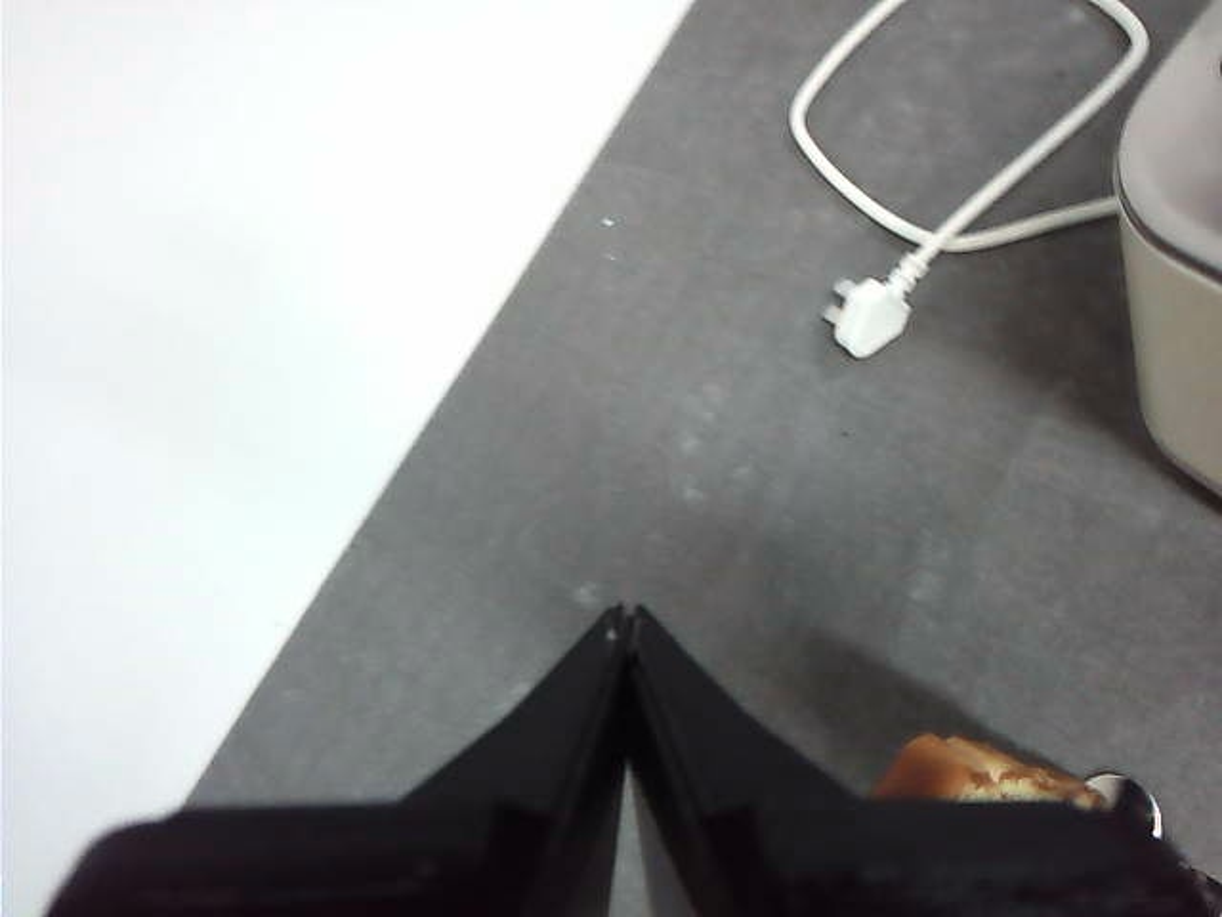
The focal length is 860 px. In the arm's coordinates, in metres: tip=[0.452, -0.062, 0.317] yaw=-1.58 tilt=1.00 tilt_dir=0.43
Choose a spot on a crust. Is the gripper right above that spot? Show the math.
Crust: at (982, 772)
Where the gripper would land: (1054, 842)
Error right in the picture: about 0.005 m, ignoring height (the point only appears left of the landing spot because of the viewpoint)
Error up in the picture: about 0.010 m
Picture right, in the arm's axes = (cos(yaw), sin(yaw)) = (cos(-1.58), sin(-1.58)) = (-0.009, -1.000)
Picture up, in the arm's axes = (-sin(yaw), cos(yaw)) = (1.000, -0.009)
Move = error right * picture right + error up * picture up = 0.005 * (-0.009, -1.000) + 0.010 * (1.000, -0.009) = (0.010, -0.005) m
New position = tip + move = (0.452, -0.062) + (0.010, -0.005) = (0.462, -0.067) m
Length of the move = sqrt(0.010^2 + (-0.005)^2) = 0.011 m
Lined up (within 0.02 m)? 0.011 < 0.02, so yes
